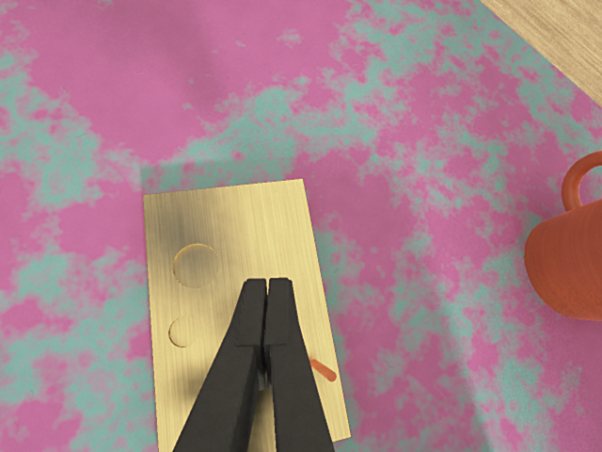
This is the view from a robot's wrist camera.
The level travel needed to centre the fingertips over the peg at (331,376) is 44 millimetres.
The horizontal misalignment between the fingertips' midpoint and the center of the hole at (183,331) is 45 millimetres.
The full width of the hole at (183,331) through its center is 16 millimetres.
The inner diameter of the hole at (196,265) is 26 millimetres.
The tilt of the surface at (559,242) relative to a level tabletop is 87 deg.
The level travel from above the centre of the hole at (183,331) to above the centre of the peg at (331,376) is 75 millimetres.
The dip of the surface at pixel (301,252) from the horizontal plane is 0 deg.
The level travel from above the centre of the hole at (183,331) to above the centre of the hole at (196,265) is 37 millimetres.
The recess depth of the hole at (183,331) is 4 millimetres.
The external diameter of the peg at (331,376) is 4 millimetres.
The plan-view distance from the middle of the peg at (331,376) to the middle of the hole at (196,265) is 88 millimetres.
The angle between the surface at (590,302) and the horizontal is 87 deg.
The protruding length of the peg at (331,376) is 40 millimetres.
